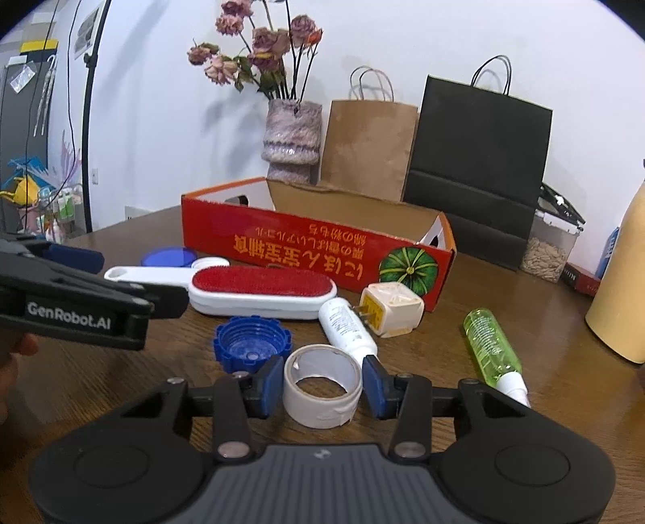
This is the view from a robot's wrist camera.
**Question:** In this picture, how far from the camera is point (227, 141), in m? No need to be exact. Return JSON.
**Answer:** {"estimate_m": 0.79}

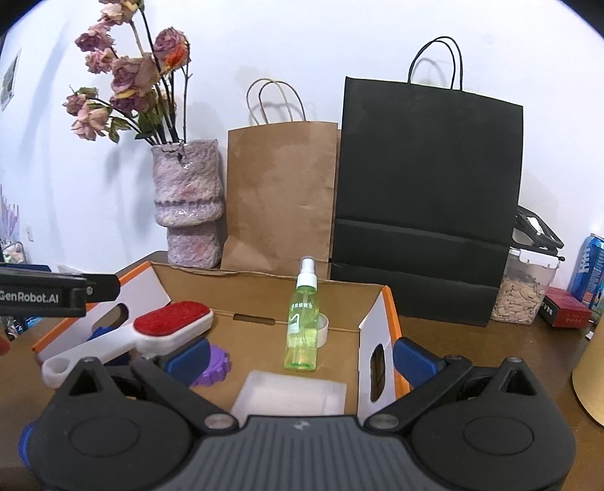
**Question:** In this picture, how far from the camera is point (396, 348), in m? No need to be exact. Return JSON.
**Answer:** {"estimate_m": 0.13}

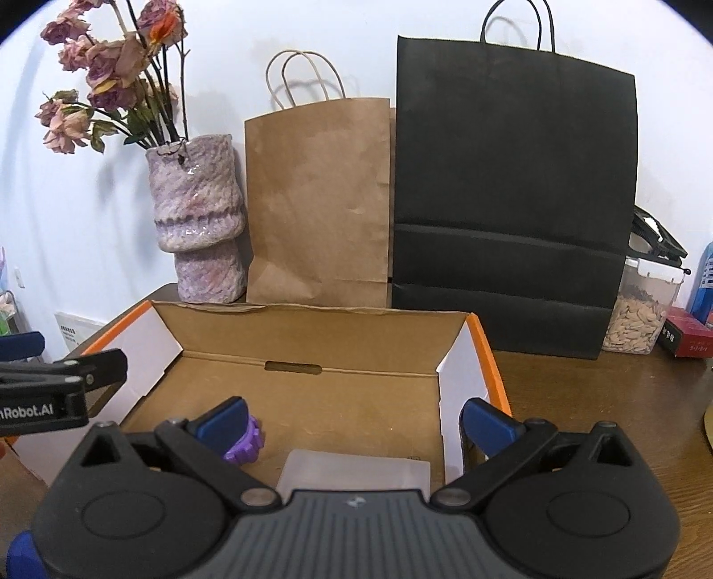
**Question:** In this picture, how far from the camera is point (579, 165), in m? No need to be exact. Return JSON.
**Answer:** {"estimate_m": 0.24}

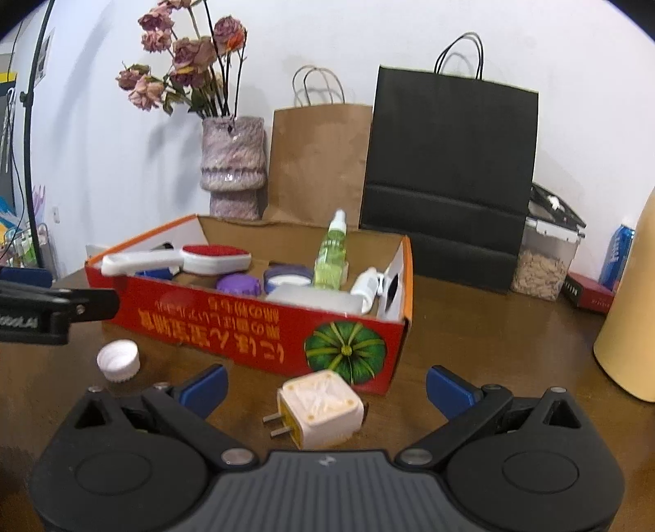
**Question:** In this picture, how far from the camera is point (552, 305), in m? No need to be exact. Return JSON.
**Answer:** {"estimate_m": 0.40}

